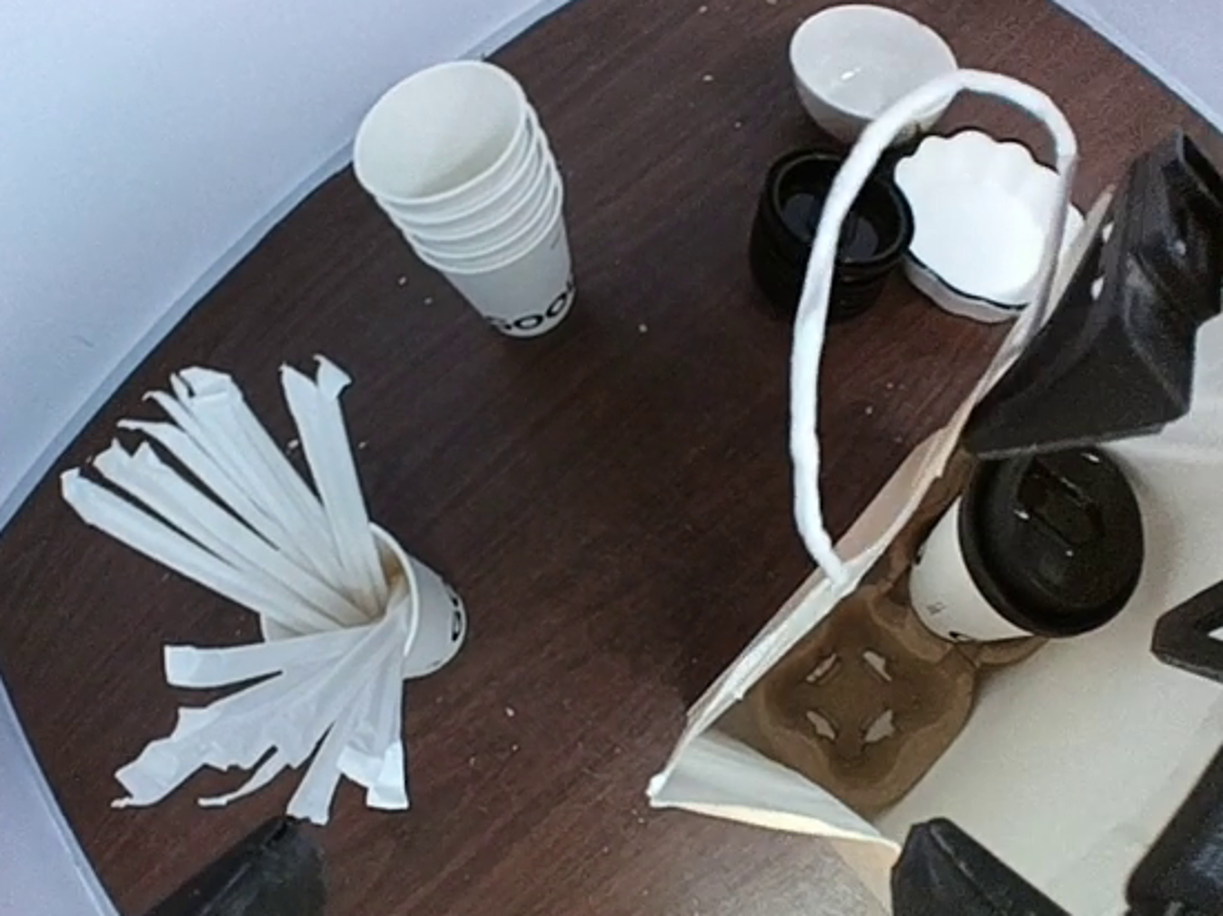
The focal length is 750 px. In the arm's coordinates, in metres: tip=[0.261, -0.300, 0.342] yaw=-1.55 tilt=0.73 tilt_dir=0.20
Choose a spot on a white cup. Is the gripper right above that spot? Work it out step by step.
White cup: at (441, 138)
Where the gripper would land: (700, 742)
Offset right in the picture ≈ -0.117 m
Offset up in the picture ≈ 0.295 m
Picture right, in the arm's axes = (cos(yaw), sin(yaw)) = (cos(-1.55), sin(-1.55)) = (0.021, -1.000)
Picture up, in the arm's axes = (-sin(yaw), cos(yaw)) = (1.000, 0.021)
Move = offset right × picture right + offset up × picture up = -0.117 × (0.021, -1.000) + 0.295 × (1.000, 0.021) = (0.293, 0.123) m
Goal = tip + move = (0.261, -0.300) + (0.293, 0.123) = (0.554, -0.177) m
Length of the move = √(0.293² + 0.123²) = 0.318 m
Lined up (within 0.02 m)? 0.318 ≥ 0.02, so no
